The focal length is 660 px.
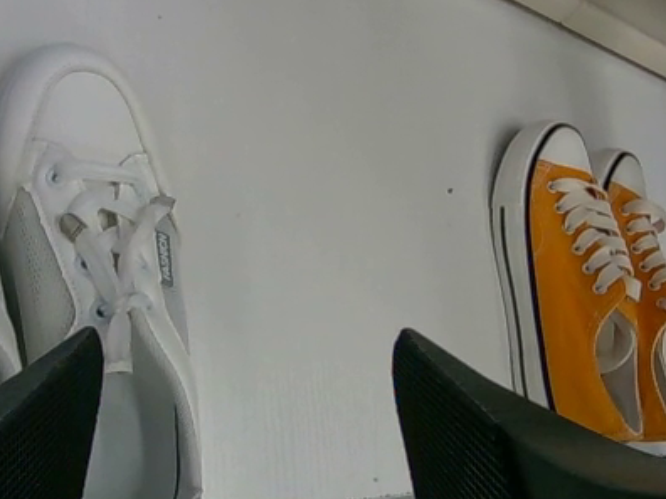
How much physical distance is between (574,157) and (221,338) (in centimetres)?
32.7

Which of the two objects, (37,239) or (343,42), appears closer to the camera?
(37,239)

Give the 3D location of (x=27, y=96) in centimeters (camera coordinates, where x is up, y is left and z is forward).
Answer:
(6.6, 13.1, 27.3)

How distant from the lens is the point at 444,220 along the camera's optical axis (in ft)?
1.593

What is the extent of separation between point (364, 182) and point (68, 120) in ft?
0.704

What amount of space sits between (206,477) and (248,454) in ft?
0.090

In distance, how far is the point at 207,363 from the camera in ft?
1.126

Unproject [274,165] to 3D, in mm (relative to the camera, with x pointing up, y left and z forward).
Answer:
(50, 35, 399)

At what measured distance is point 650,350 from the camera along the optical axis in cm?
49.9

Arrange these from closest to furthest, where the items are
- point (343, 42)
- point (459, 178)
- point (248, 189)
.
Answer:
1. point (248, 189)
2. point (343, 42)
3. point (459, 178)

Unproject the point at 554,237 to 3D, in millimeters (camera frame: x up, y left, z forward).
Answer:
(8, -159, 499)

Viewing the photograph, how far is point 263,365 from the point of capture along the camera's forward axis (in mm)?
365

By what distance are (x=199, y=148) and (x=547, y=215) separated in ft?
0.890

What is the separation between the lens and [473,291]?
0.490 metres

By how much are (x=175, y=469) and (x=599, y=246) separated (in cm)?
36.0

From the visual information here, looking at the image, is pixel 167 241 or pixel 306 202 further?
pixel 306 202

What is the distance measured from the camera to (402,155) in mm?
472

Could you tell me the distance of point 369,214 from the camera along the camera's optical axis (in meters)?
0.440

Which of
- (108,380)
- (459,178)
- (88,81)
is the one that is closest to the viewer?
(108,380)

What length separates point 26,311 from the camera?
24.9 centimetres

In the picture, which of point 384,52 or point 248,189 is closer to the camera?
point 248,189

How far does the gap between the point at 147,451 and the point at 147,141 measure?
140mm

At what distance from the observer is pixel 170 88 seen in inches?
14.33
